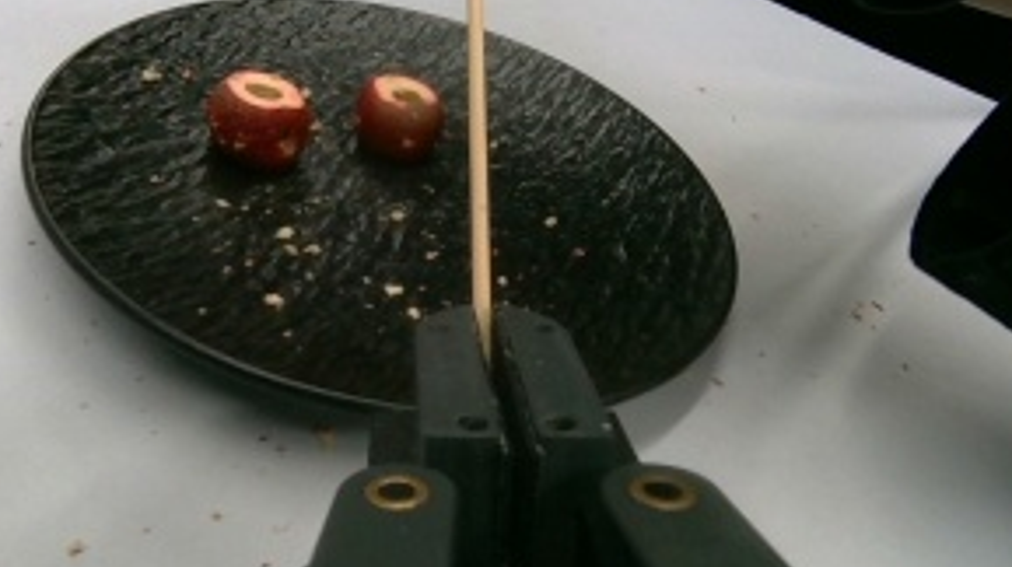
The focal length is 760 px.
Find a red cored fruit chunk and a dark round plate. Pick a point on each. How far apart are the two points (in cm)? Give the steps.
Red cored fruit chunk: pixel (260, 110), depth ≈ 21.6 cm
Dark round plate: pixel (285, 271), depth ≈ 19.6 cm
Gap in the image plane ≈ 4.8 cm
Depth gap = 21.6 - 19.6 = 2.0 cm
Total distance = √(gap in the image plane² + depth gap²) = √(4.8² + 2.0²) = 5.2 cm
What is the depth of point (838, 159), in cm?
34.5
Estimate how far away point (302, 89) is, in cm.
26.5
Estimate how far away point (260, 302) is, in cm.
18.3
